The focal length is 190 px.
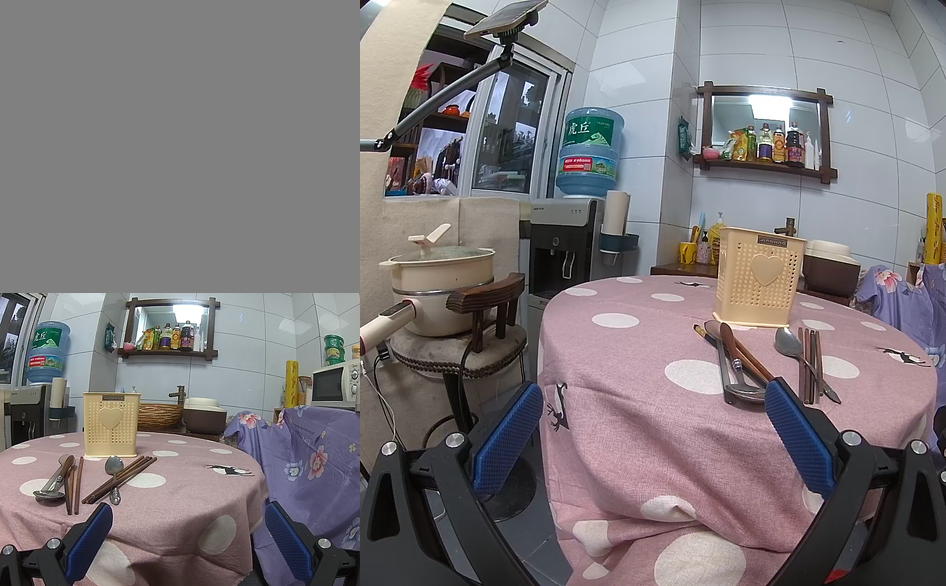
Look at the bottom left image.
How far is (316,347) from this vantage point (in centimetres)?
98.1

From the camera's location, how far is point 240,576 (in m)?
0.278

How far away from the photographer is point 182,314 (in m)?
1.321

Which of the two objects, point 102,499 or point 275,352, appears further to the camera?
point 275,352

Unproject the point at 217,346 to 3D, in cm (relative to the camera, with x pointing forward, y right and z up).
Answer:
(133.9, 28.7, 72.6)

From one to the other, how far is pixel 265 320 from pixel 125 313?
1.190m

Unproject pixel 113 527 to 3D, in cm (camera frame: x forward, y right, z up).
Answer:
(17.7, -7.1, -9.2)

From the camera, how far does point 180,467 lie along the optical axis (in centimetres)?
40.5

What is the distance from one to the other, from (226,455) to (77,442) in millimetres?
496

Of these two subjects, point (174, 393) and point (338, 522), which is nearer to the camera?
point (338, 522)

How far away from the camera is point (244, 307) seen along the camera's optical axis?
1257mm

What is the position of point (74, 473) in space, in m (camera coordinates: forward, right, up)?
(0.311, -0.199, -0.061)

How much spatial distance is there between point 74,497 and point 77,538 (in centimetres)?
18.7

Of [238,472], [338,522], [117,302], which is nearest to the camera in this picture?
[238,472]

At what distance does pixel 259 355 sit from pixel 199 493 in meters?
1.422

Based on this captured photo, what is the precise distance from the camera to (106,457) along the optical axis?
1.425 ft

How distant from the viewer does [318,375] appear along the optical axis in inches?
34.86

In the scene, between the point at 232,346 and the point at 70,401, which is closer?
the point at 70,401

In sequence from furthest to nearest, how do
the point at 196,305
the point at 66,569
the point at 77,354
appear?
the point at 196,305 > the point at 77,354 > the point at 66,569

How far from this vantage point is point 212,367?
53.91 inches

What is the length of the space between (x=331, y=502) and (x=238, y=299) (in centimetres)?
161.9

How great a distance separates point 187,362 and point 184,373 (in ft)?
0.286

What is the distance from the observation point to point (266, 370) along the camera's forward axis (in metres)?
1.335
